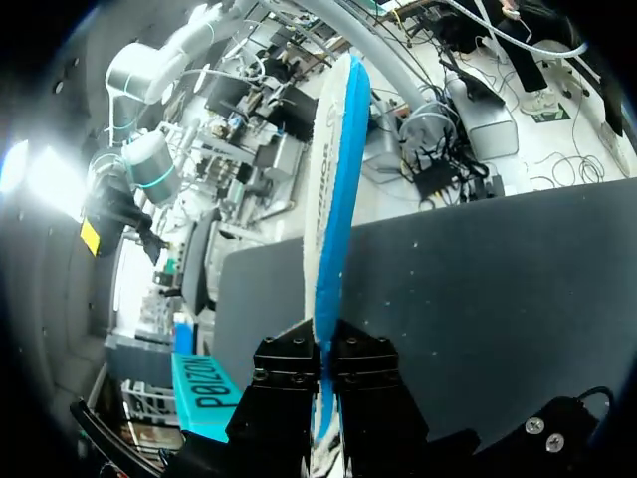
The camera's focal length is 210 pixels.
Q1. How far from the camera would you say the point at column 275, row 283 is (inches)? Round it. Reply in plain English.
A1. Seen from the camera, the point at column 275, row 283 lies at a depth of 15 in.

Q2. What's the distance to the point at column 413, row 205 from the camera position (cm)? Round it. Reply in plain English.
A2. Looking through the camera, the point at column 413, row 205 is about 92 cm away.

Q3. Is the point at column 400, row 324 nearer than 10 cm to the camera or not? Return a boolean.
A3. false

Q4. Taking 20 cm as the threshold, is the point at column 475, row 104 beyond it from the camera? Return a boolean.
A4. true

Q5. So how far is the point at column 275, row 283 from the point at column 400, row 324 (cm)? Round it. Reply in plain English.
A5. Going straight from the point at column 275, row 283 to the point at column 400, row 324 covers 26 cm.

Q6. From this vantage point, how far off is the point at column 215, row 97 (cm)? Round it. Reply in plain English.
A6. Measured from the camera, the point at column 215, row 97 is 154 cm away.

